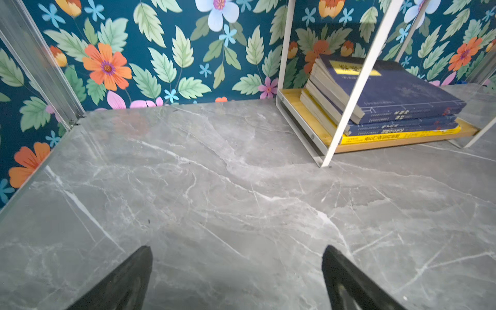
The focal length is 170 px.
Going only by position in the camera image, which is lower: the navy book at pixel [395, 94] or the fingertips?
The fingertips are lower in the camera image.
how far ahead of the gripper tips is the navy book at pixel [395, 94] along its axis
Something like 20.3 centimeters.
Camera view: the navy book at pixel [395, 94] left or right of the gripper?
The navy book at pixel [395, 94]? right.
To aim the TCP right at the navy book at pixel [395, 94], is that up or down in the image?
It's up.
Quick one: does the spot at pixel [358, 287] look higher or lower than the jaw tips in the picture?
In the picture, the spot at pixel [358, 287] appears lower than the jaw tips.
